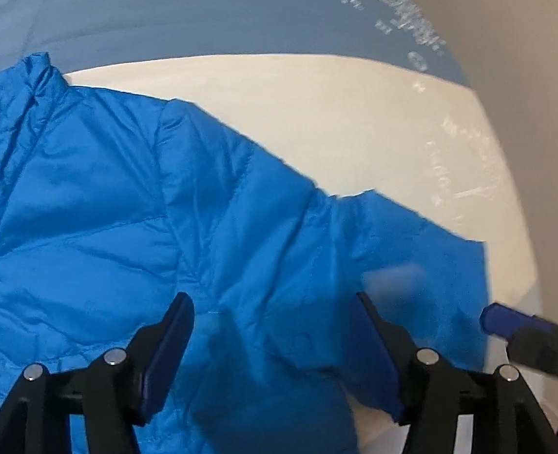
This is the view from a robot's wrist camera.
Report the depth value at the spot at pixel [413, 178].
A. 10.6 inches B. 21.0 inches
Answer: A. 10.6 inches
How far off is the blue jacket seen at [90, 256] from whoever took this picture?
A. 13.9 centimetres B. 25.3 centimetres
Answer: A. 13.9 centimetres
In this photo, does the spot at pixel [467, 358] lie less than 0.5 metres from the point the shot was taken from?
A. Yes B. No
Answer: A. Yes
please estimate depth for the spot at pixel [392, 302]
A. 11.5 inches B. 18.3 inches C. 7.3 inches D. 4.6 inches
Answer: C. 7.3 inches
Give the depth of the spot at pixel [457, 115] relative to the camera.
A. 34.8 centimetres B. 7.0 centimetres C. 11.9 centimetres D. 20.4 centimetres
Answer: A. 34.8 centimetres
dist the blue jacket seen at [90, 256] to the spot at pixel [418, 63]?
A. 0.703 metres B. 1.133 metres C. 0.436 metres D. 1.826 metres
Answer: C. 0.436 metres
